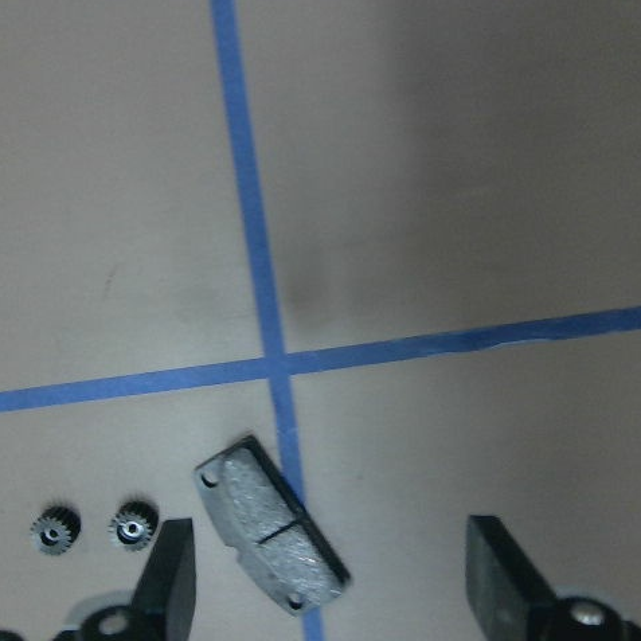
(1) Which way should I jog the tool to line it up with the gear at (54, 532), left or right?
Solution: left
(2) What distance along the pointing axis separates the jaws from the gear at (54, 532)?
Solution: 15.0 centimetres
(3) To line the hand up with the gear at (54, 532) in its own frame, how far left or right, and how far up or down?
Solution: left 12.9 centimetres / down 6.8 centimetres
